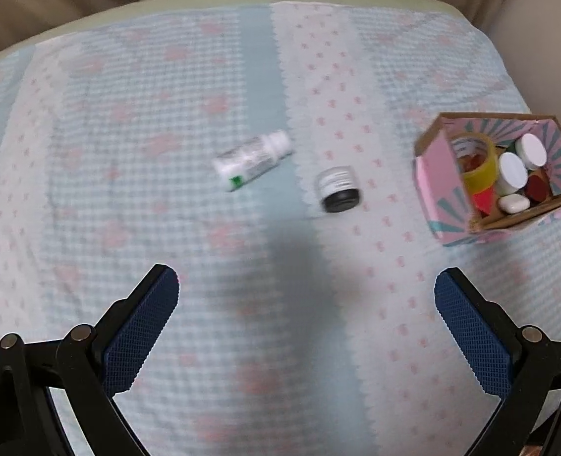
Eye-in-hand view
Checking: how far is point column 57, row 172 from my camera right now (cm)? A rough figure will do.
44 cm

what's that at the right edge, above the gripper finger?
An open pink box holding small items

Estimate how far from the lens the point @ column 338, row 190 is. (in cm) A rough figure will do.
40 cm

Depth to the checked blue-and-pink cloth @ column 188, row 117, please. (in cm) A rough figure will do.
49 cm

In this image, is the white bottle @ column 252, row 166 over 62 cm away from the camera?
no

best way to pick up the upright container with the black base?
Grip it gently by its sides

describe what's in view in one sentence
A two-fingered gripper is over a blue, white and pink patterned cloth with two small white containers on it, and an open pink box of small items sits at the right.

